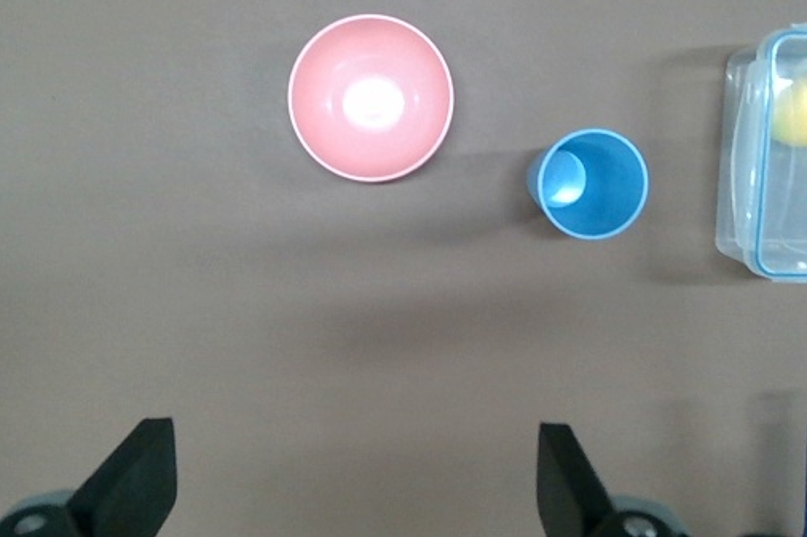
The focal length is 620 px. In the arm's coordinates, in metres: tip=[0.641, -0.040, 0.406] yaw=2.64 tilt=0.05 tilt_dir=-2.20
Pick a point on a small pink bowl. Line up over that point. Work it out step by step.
Small pink bowl: pixel (370, 97)
Spot straight below the gripper: (384, 247)
Gap right in the picture ≈ -0.010 m
Gap up in the picture ≈ 0.135 m
Picture right, in the arm's axes = (cos(yaw), sin(yaw)) = (cos(2.64), sin(2.64)) = (-0.877, 0.481)
Picture up, in the arm's axes = (-sin(yaw), cos(yaw)) = (-0.481, -0.877)
Move = gap right × picture right + gap up × picture up = -0.010 × (-0.877, 0.481) + 0.135 × (-0.481, -0.877) = (-0.056, -0.123) m
New position = tip + move = (0.641, -0.040) + (-0.056, -0.123) = (0.585, -0.163) m
Length of the move = √((-0.056)² + (-0.123)²) = 0.135 m
Lined up to begin with (within 0.02 m)? 0.135 ≥ 0.02, so no
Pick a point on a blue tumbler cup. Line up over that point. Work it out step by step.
Blue tumbler cup: pixel (590, 185)
Spot straight below the gripper: (384, 247)
Gap right in the picture ≈ 0.186 m
Gap up in the picture ≈ 0.055 m
Picture right, in the arm's axes = (cos(yaw), sin(yaw)) = (cos(2.64), sin(2.64)) = (-0.877, 0.481)
Picture up, in the arm's axes = (-sin(yaw), cos(yaw)) = (-0.481, -0.877)
Move = gap right × picture right + gap up × picture up = 0.186 × (-0.877, 0.481) + 0.055 × (-0.481, -0.877) = (-0.190, 0.041) m
New position = tip + move = (0.641, -0.040) + (-0.190, 0.041) = (0.451, 0.001) m
Length of the move = √((-0.190)² + 0.041²) = 0.194 m
Lined up to begin with (within 0.02 m)? 0.194 ≥ 0.02, so no
